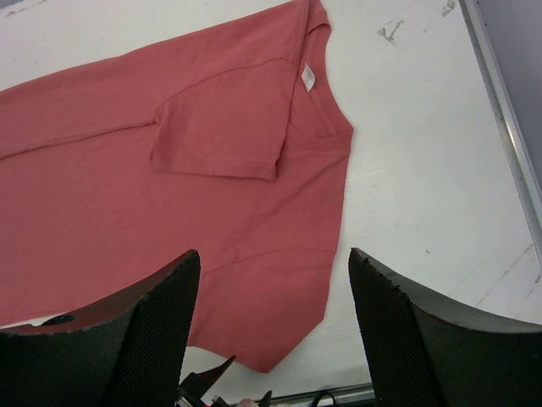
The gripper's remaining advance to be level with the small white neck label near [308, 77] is 0.351 m.
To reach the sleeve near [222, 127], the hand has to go left.
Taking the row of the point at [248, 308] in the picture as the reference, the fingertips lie above it.
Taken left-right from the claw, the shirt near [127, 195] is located 0.226 m to the left.
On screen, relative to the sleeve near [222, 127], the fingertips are lower.
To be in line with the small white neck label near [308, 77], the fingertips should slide 0.043 m to the right.
